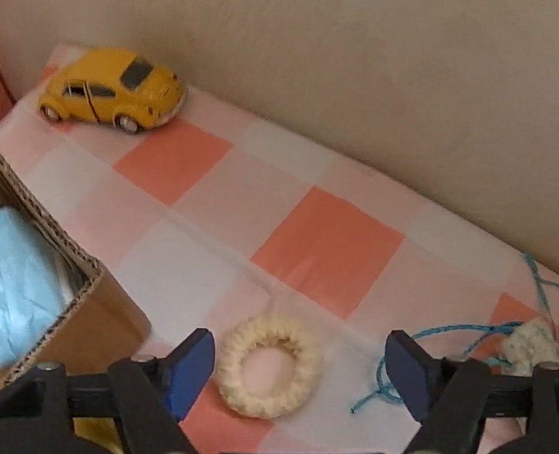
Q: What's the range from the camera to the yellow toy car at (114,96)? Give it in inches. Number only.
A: 9.8
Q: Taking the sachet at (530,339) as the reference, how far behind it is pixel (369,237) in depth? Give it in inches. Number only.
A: 2.5
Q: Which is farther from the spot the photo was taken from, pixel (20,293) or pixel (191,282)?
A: pixel (191,282)
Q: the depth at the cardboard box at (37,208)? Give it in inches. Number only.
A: 6.1
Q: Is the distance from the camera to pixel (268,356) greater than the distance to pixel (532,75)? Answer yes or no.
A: Yes.
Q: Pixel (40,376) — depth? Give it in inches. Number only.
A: 3.2
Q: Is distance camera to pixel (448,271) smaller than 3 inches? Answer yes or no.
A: No.
